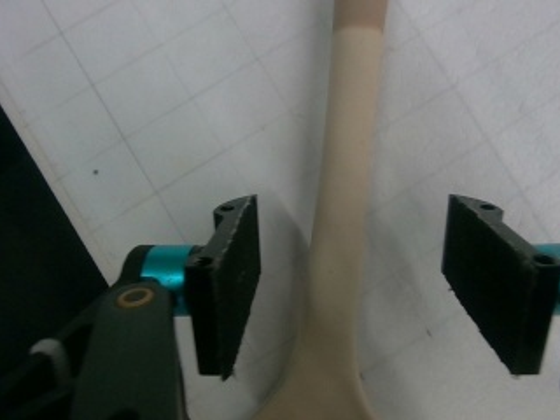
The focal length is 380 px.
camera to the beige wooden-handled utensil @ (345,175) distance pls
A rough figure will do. roughly 4 inches
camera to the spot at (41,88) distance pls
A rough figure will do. roughly 5 inches
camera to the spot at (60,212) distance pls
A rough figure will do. roughly 5 inches
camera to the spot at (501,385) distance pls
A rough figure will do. roughly 4 inches
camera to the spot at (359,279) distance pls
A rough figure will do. roughly 4 inches
